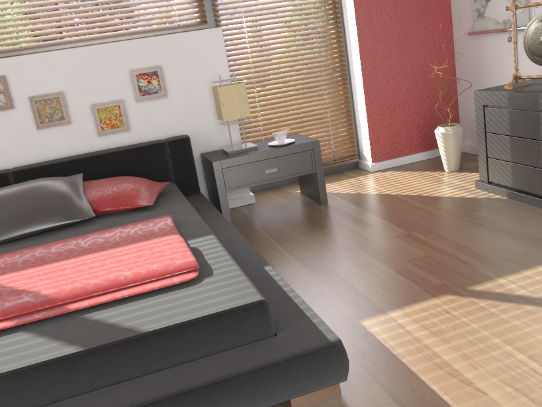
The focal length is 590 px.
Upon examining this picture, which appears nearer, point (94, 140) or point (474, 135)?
point (94, 140)

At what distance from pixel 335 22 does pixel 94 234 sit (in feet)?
8.49

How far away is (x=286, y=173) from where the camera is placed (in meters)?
3.71

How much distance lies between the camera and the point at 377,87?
4353 mm

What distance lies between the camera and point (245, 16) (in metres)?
4.14

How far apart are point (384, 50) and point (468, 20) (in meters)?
0.64

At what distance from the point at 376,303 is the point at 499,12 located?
2522 mm

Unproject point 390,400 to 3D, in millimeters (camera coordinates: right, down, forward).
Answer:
(352, 579, 1713)

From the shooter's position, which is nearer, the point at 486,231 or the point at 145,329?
the point at 145,329

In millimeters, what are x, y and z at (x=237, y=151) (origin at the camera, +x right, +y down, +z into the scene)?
(-209, -329, 3724)

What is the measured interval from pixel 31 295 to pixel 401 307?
1341 mm

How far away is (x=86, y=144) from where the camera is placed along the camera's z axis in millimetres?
3745

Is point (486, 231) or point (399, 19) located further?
point (399, 19)

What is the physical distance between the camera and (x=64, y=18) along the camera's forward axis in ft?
12.5

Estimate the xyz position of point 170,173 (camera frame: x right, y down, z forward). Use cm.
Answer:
(-64, -19, 375)

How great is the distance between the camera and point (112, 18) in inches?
153

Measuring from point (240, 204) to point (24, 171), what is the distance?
4.56 ft

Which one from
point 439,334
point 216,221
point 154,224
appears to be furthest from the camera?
point 216,221

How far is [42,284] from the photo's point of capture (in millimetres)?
2109

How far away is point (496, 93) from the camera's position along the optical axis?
3.25 m

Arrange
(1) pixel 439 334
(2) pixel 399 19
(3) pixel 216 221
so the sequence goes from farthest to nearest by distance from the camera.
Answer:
(2) pixel 399 19
(3) pixel 216 221
(1) pixel 439 334

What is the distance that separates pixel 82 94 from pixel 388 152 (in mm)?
2238

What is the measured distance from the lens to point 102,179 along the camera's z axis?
3.34 metres
